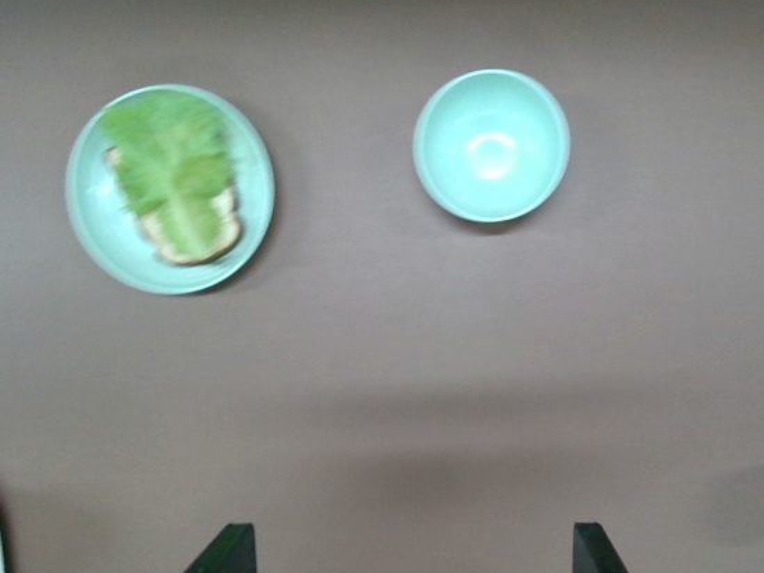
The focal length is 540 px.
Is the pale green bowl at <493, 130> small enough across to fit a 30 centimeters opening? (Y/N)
Y.
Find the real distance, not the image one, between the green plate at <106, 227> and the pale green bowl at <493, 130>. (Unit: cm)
40.1 centimeters.
